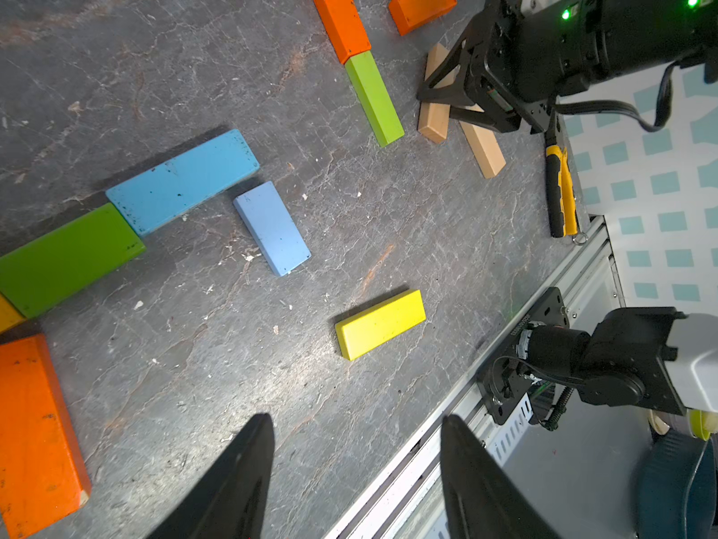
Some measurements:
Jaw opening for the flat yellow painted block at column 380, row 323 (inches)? In reality, the flat yellow painted block at column 380, row 323 is 1.3 in wide.
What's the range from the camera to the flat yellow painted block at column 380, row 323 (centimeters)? Along the camera's viewing axis, the flat yellow painted block at column 380, row 323 is 26.0 cm out.
